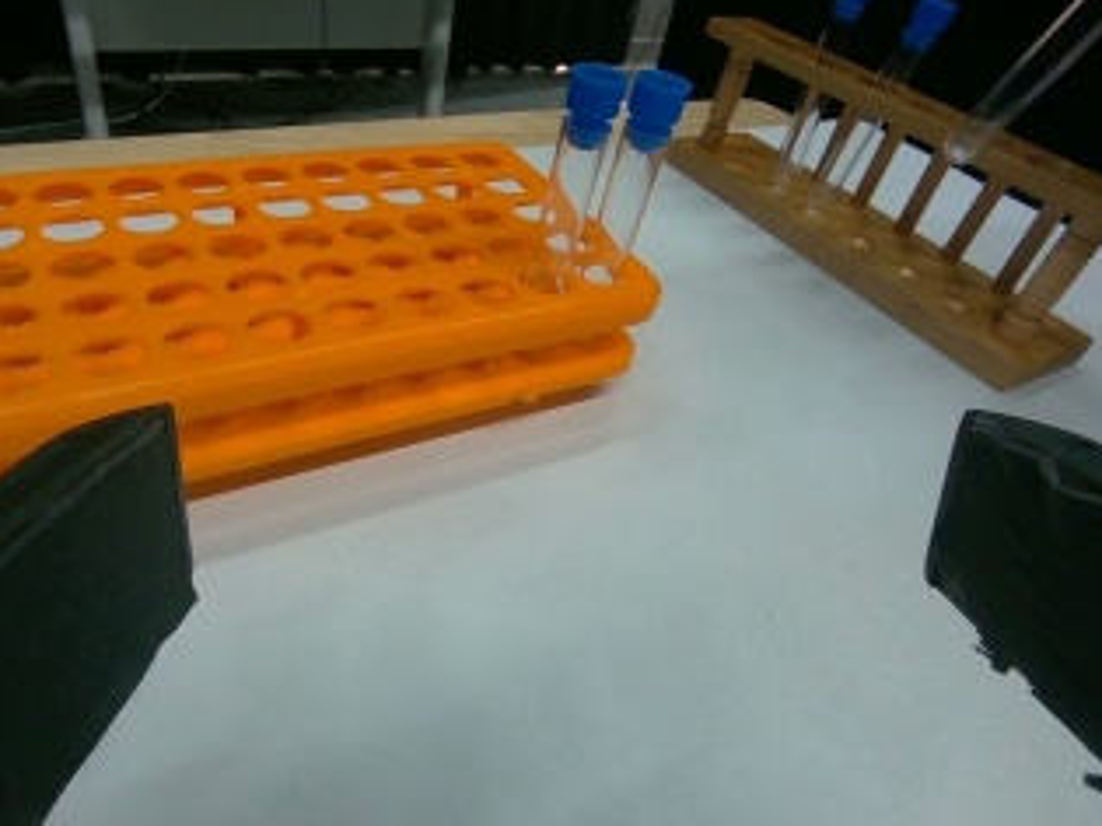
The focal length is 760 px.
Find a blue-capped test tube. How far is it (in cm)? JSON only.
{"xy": [596, 82], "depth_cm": 20.6}
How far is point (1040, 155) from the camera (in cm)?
32.3
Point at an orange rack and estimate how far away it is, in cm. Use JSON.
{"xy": [288, 292], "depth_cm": 22.9}
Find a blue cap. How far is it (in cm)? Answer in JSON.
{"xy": [659, 92], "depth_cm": 21.3}
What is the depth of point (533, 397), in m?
0.26
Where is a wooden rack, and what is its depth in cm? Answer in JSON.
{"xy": [977, 313], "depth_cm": 35.7}
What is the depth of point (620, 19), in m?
2.56
